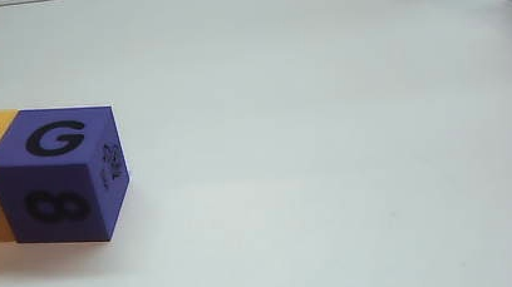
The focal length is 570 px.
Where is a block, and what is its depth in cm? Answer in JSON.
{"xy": [58, 174], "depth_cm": 27.1}
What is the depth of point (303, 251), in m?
0.279
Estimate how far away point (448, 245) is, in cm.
27.3
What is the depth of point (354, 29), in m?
0.459
